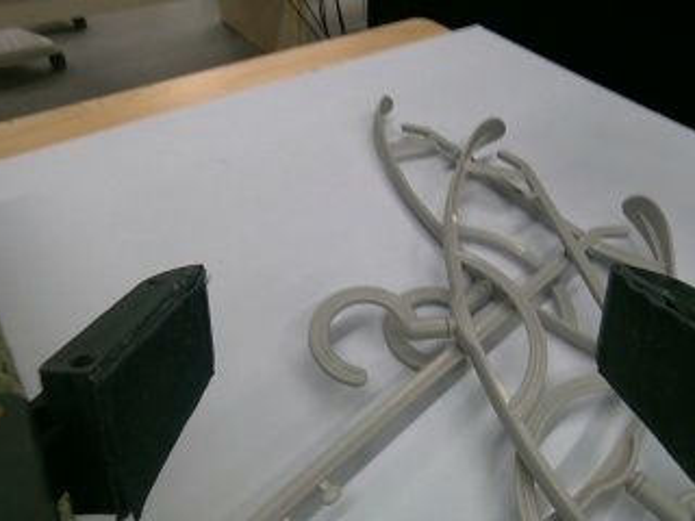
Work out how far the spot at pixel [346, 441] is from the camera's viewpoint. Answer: 9.4 in.
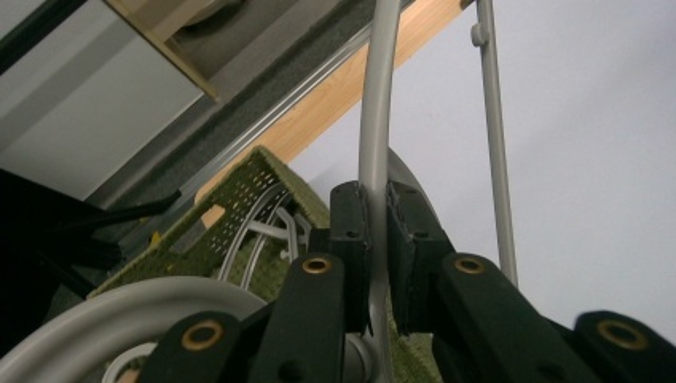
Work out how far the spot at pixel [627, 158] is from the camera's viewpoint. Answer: 14.2 in.
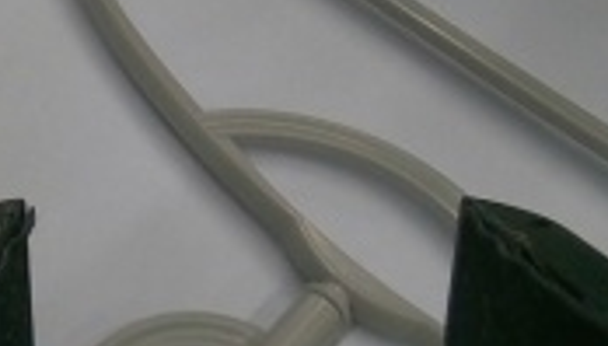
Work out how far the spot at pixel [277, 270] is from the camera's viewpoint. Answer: 7.7 in.
